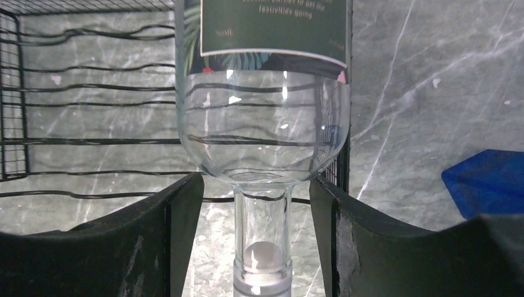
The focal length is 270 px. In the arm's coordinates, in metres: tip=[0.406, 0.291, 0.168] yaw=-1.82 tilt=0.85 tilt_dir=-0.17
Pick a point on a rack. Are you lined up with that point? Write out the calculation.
Rack: at (26, 101)
Where the gripper would land if it went straight down: (256, 180)
Gap right in the image ≈ -0.307 m
Gap up in the image ≈ 0.071 m
Image right, in the arm's axes = (cos(yaw), sin(yaw)) = (cos(-1.82), sin(-1.82)) = (-0.247, -0.969)
Image up, in the arm's axes = (-sin(yaw), cos(yaw)) = (0.969, -0.247)
Move = gap right × image right + gap up × image up = -0.307 × (-0.247, -0.969) + 0.071 × (0.969, -0.247) = (0.145, 0.280) m
Target = tip + move = (0.406, 0.291) + (0.145, 0.280) = (0.551, 0.571) m
Length of the move = √(0.145² + 0.280²) = 0.315 m
Lined up (within 0.02 m)? 0.315 ≥ 0.02, so no
